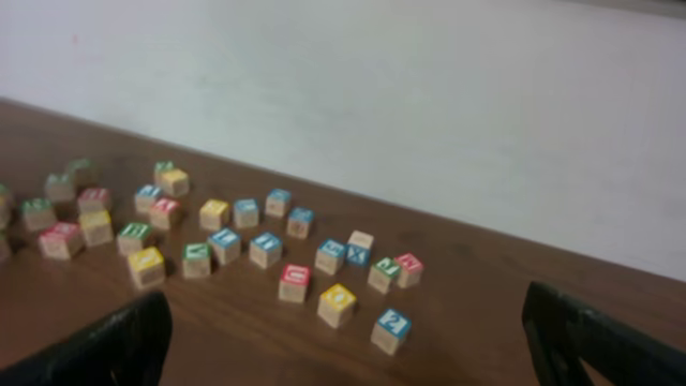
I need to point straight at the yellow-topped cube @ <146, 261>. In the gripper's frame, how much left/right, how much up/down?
22.1 cm left, 16.3 cm down

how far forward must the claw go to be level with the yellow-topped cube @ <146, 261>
25.0 cm

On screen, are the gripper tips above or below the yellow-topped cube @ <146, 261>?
below

